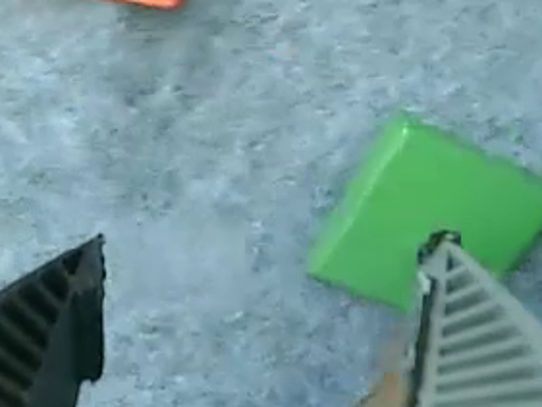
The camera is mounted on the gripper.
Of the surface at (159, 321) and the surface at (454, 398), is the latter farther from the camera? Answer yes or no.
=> No
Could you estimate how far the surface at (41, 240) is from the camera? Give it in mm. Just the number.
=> 173
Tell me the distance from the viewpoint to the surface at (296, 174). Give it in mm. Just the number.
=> 170
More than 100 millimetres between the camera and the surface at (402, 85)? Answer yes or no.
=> Yes
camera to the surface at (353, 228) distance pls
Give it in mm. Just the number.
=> 170
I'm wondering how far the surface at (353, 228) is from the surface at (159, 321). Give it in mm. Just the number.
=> 45
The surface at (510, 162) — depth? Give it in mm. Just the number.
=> 169
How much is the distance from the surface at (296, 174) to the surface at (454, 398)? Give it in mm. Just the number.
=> 80
